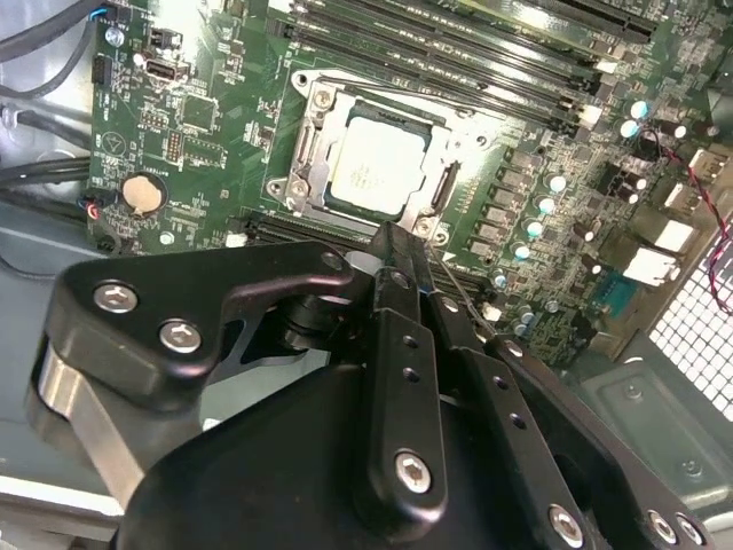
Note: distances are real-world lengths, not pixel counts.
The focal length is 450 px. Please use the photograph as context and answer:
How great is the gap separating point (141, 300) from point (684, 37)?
261 mm

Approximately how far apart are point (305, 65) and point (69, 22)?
0.097 m

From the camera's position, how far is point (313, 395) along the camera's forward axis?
0.078 m

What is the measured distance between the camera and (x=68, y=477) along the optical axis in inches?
5.28

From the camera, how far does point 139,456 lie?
0.204 feet

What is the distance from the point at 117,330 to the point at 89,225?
0.226 m

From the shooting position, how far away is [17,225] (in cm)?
25.4

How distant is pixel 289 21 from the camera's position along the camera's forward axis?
0.199 meters

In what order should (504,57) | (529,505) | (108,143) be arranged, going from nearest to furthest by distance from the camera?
(529,505)
(504,57)
(108,143)

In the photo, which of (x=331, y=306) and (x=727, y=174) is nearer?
(x=331, y=306)

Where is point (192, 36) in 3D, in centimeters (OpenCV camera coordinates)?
(-8.1, -11.1, 21.2)

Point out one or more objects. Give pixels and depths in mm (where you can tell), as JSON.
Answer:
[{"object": "cpu", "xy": [371, 166], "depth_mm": 231}, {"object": "thin wire lever", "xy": [458, 287]}, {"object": "green motherboard", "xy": [183, 103], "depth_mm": 225}]

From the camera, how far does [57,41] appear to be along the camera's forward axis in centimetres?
22.5

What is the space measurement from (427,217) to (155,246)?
6.17 inches

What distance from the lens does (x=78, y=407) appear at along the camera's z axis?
7.0 cm

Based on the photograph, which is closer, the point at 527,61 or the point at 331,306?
the point at 331,306

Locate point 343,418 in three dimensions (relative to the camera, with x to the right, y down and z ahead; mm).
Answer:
(-4, 25, 76)

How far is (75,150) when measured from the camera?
25.1 cm
